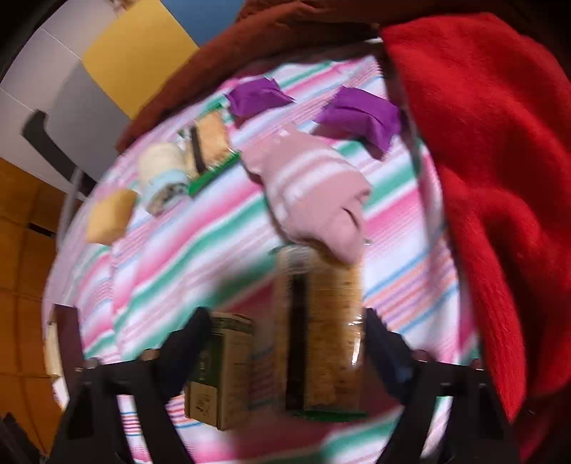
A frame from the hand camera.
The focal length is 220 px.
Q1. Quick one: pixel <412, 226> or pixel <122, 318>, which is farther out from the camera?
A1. pixel <122, 318>

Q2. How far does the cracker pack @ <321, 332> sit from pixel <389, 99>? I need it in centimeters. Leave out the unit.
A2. 19.6

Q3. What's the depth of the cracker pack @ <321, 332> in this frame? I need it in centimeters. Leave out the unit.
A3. 10.4

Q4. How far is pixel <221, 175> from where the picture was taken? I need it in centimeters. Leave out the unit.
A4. 18.4

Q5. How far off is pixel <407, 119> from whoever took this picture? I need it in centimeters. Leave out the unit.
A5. 13.4

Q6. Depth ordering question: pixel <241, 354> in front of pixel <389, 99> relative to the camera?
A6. Yep

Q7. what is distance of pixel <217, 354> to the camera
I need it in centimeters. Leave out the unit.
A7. 10.6

